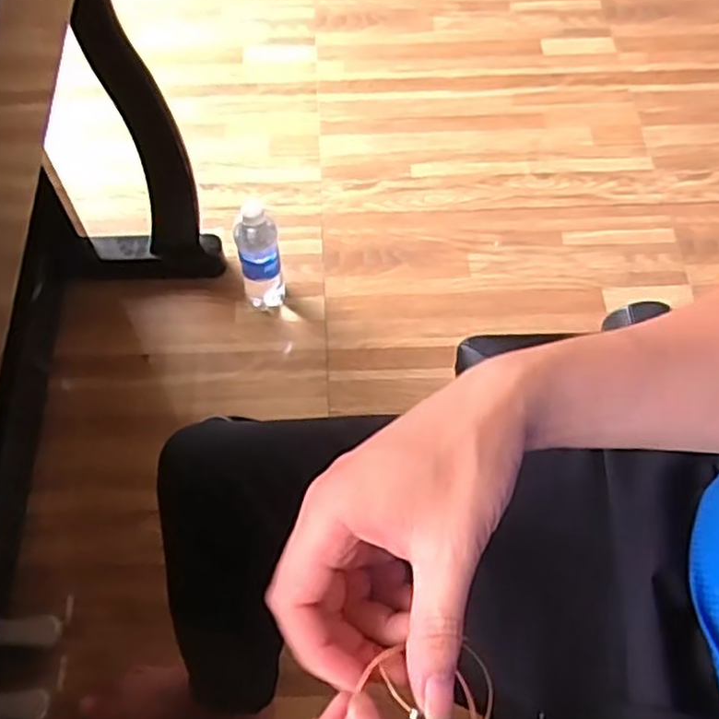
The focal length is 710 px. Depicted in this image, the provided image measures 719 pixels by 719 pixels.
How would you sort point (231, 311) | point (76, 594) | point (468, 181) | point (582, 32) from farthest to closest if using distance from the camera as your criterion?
point (582, 32), point (468, 181), point (231, 311), point (76, 594)

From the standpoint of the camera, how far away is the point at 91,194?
125.6 centimetres

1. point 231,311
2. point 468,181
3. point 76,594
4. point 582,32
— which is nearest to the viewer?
point 76,594

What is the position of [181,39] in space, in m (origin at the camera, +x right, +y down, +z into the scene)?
(-0.388, -0.695, 1.569)

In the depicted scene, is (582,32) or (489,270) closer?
(489,270)

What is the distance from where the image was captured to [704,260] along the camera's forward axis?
1.241 meters

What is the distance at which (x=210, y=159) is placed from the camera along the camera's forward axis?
131.0cm

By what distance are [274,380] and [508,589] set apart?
0.727m

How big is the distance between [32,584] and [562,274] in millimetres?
942

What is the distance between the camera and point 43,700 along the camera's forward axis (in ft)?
2.769

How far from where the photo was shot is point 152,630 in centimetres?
91.7

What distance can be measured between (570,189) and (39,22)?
112.1cm

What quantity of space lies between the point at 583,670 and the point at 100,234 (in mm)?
1037

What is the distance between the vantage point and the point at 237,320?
1.154 m

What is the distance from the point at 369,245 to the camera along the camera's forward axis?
4.051ft

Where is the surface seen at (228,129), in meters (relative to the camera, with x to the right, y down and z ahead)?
(-0.249, -0.434, 1.361)

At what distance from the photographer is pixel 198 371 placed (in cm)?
112.2

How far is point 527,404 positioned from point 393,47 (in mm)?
1324

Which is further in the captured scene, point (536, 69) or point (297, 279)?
point (536, 69)

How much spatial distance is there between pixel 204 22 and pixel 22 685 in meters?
1.339

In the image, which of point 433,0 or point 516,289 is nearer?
point 516,289

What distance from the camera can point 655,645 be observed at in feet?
1.057

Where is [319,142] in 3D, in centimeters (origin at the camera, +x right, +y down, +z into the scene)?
(-7.6, -40.6, 135.5)
